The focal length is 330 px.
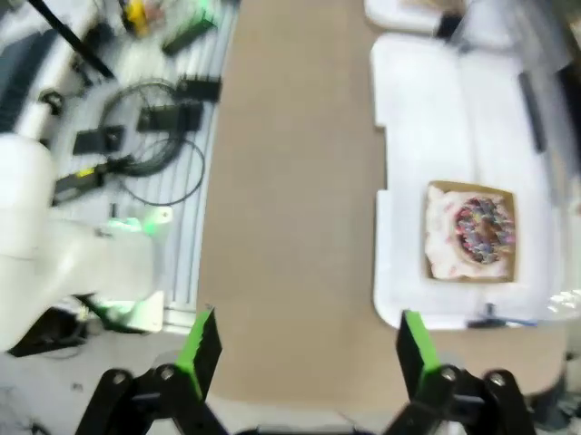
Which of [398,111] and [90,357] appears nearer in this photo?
[398,111]

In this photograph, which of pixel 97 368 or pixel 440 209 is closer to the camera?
pixel 440 209

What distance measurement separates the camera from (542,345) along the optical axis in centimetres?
39.1

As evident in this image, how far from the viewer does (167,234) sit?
0.60 m

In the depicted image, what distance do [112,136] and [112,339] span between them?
1.13 meters

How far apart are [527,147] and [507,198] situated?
133 mm

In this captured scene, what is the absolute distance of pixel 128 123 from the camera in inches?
25.87

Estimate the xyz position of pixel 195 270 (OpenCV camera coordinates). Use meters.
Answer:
(-0.185, 0.085, 0.589)

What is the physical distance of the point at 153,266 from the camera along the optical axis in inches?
22.60

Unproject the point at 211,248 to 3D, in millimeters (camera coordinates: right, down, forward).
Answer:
(-116, 34, 449)

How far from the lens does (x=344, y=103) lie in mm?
480

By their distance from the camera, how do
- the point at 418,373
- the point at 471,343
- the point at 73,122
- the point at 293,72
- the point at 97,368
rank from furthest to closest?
the point at 97,368, the point at 73,122, the point at 293,72, the point at 471,343, the point at 418,373

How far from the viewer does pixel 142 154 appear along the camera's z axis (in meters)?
0.64

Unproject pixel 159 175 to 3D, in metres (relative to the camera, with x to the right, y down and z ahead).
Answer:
(-0.279, -0.102, 0.634)

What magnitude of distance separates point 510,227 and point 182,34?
0.80 m

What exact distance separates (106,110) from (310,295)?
2.082ft

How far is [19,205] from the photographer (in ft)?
0.82

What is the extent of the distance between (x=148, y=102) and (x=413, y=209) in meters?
0.60

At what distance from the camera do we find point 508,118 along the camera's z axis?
45.9cm

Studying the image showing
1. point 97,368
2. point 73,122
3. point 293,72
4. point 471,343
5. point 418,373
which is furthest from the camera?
point 97,368

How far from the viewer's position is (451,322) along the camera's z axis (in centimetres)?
38.9

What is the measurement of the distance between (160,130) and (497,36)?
2.361 feet

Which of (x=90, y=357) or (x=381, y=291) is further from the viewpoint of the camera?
(x=90, y=357)
